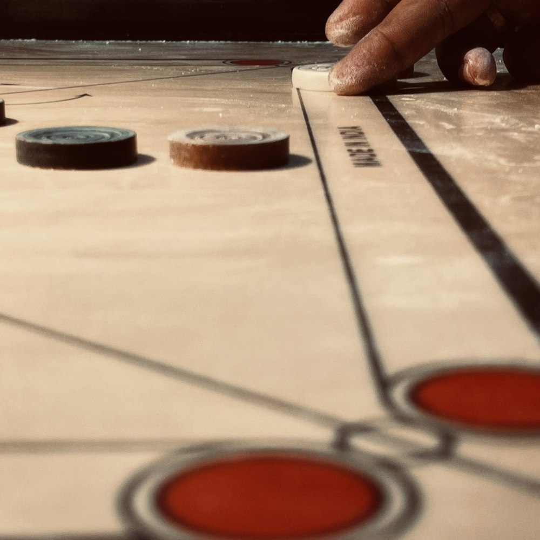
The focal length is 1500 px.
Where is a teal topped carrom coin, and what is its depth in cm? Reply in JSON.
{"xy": [77, 147], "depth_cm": 38.8}
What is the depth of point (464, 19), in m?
0.523
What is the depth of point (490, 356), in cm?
27.9
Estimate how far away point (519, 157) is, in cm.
40.3
